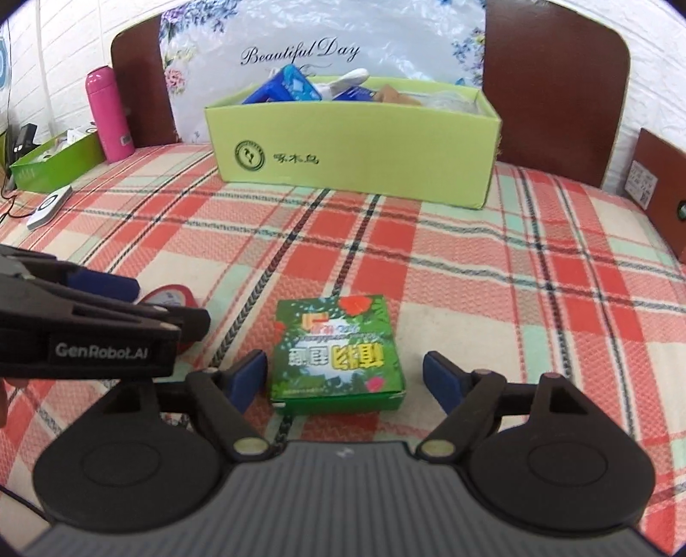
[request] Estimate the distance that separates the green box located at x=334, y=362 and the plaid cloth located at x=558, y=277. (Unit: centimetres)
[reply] Straight line: 18.9 centimetres.
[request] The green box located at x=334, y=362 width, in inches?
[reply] Maybe 2.3 inches.
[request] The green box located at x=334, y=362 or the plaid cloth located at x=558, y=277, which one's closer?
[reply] The green box is closer.
